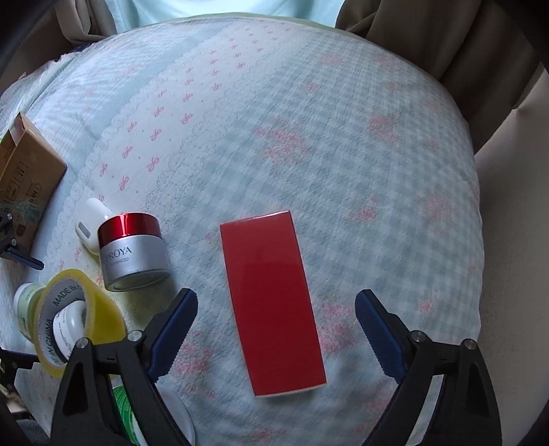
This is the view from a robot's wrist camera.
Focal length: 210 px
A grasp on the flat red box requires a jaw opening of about 4 centimeters.
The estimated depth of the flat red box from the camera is 11 centimeters.
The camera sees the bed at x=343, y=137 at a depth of 18 centimeters.
